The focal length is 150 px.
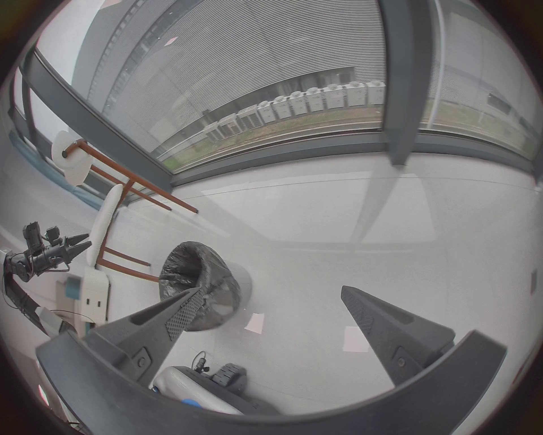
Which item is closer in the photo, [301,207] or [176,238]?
[301,207]

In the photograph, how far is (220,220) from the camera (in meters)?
0.686

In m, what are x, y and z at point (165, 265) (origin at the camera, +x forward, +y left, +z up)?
(0.383, 0.326, -0.148)

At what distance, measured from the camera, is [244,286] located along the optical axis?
0.497 m

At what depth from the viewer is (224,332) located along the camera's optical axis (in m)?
0.452

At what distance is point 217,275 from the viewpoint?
0.308m

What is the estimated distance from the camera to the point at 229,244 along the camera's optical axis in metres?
0.608

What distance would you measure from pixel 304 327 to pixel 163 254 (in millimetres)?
875

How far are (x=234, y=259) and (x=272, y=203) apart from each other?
0.276 meters

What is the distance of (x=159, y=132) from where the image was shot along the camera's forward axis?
2.138ft

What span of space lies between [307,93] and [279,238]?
21.43 inches

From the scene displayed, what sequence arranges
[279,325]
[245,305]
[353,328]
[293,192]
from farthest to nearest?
1. [293,192]
2. [245,305]
3. [279,325]
4. [353,328]

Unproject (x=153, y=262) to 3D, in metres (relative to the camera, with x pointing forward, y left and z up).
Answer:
(0.800, 0.784, -0.296)

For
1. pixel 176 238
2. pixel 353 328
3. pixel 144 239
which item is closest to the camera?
pixel 353 328

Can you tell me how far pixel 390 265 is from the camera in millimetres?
345

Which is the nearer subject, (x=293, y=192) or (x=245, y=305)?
(x=245, y=305)

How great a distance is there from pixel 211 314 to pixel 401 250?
1.776ft

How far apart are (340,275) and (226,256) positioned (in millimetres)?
440

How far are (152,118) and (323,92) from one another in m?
0.848

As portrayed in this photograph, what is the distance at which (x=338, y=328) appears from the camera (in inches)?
13.25

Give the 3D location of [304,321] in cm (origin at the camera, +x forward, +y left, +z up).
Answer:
(38.1, -10.1, -31.3)

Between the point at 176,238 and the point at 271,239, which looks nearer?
the point at 271,239

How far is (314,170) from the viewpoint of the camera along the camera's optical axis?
22.95 inches
